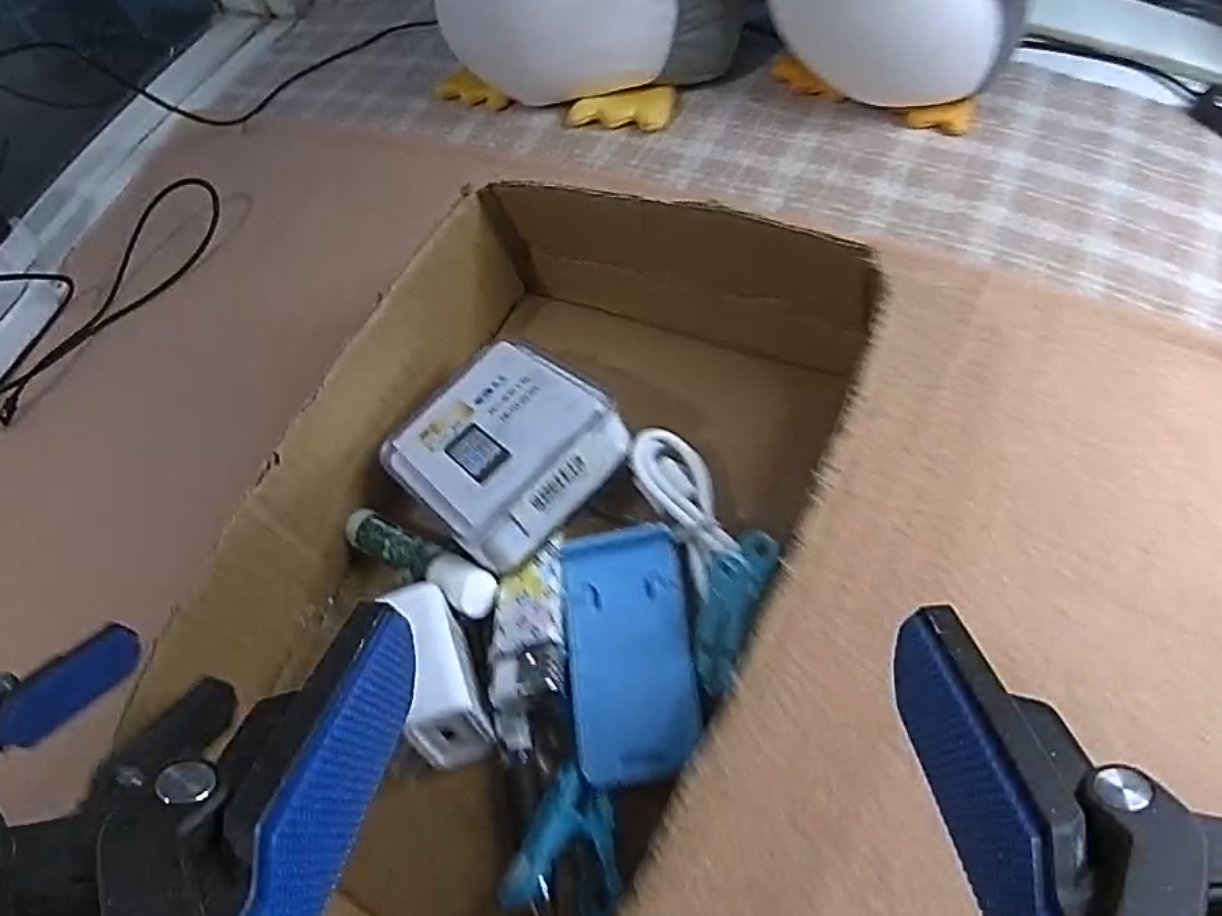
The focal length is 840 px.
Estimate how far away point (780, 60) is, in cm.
42.4
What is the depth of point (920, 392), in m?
0.293
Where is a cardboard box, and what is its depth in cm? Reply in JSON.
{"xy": [726, 328], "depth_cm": 31.2}
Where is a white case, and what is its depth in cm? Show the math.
Pixel: (514, 443)
Edge pixels: (440, 518), (579, 379)
Size in pixels = √((579 - 440)² + (518 - 379)²) = 197 px
True size ≈ 6.4 cm
Depth = focal length · true size / size in pixels = 840 · 6.4 / 197 = 27.3 cm
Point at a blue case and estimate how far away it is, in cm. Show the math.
Pixel: (628, 633)
Edge pixels: (568, 662), (691, 649)
Size in pixels = √((691 - 568)² + (662 - 649)²) = 124 px
True size ≈ 3.6 cm
Depth = focal length · true size / size in pixels = 840 · 3.6 / 124 = 24.4 cm
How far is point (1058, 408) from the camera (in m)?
0.276
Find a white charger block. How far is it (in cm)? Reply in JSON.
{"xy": [446, 726], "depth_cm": 22.8}
